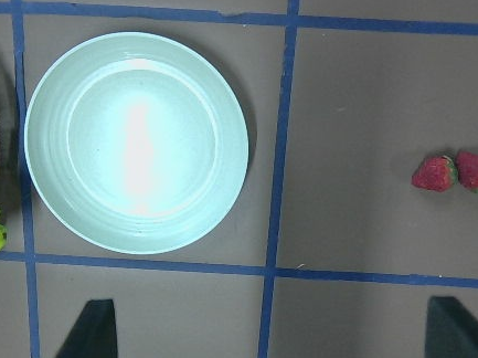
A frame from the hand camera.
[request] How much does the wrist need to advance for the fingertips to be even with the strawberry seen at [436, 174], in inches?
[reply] approximately 11.9 in
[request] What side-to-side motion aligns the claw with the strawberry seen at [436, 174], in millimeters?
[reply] right 160 mm
